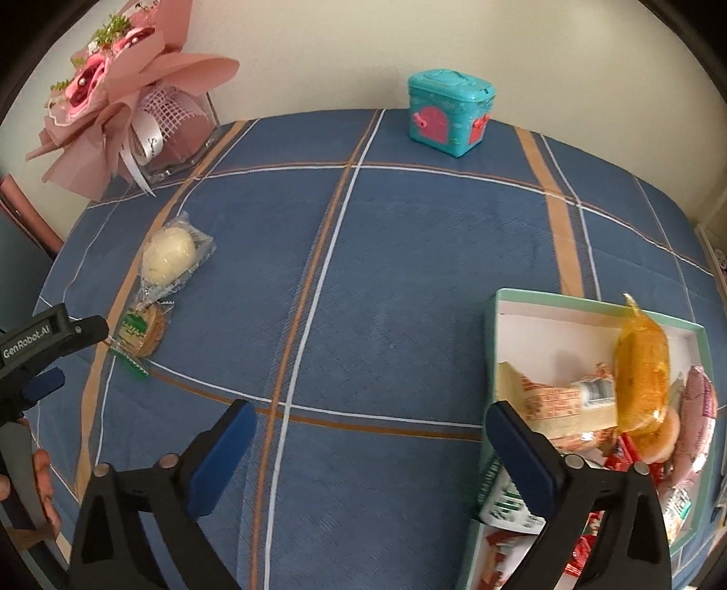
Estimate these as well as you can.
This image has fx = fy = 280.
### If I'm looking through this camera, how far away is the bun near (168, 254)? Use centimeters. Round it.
18 cm

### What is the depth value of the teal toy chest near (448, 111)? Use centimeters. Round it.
21 cm

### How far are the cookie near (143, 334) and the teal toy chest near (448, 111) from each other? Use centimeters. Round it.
34 cm

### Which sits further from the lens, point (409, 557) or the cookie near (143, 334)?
the cookie near (143, 334)

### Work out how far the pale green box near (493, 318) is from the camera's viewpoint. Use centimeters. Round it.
15 cm

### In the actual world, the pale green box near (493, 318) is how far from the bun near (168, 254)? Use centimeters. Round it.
25 cm

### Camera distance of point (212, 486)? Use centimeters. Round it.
6 cm

